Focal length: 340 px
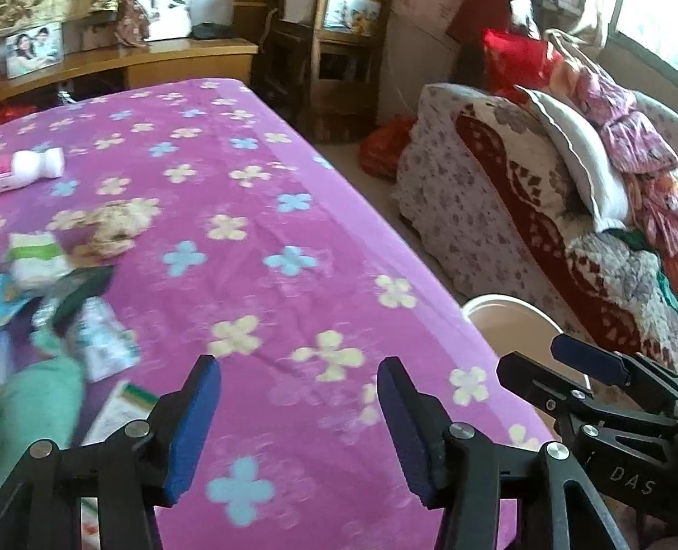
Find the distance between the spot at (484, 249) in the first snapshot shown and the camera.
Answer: 855 mm
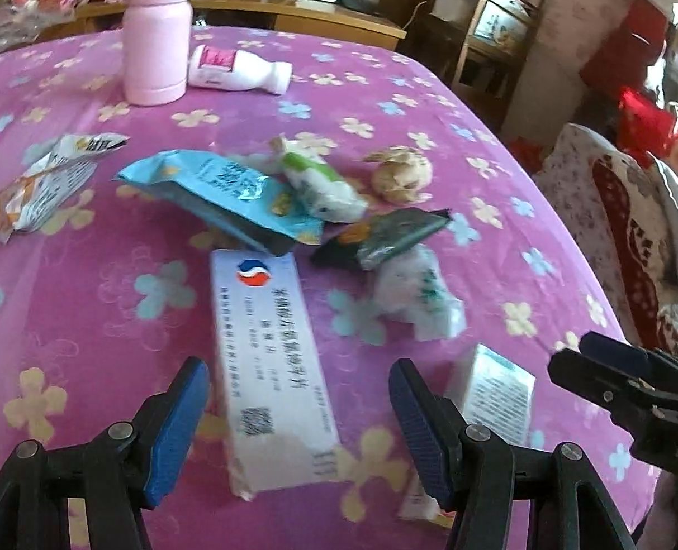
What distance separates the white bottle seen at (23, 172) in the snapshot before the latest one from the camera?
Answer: 276 mm
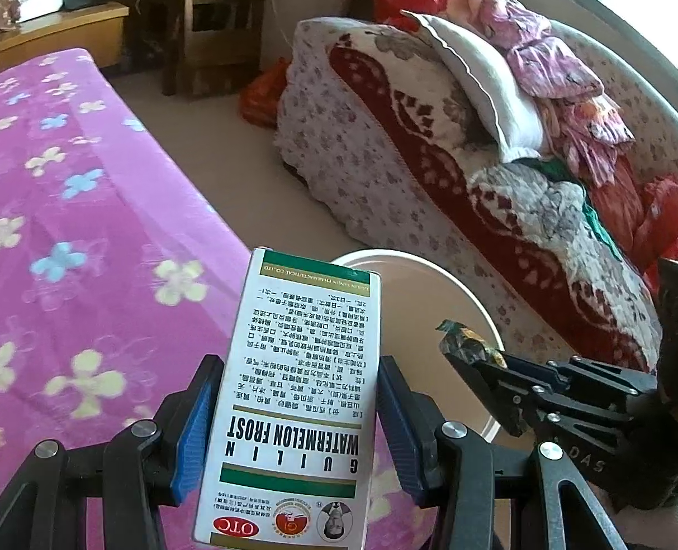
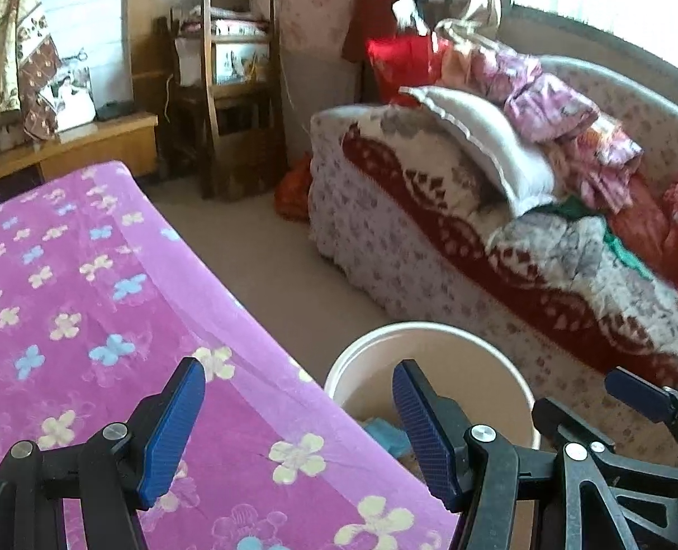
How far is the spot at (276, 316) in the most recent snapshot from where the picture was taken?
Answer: 954 mm
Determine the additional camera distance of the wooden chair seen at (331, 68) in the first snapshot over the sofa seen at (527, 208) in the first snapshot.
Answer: 658 mm
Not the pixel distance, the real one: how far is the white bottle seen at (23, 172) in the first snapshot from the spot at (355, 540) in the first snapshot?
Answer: 506 mm
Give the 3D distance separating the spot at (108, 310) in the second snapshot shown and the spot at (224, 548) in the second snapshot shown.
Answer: 137 mm
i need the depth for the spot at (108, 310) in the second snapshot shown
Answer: 158 mm
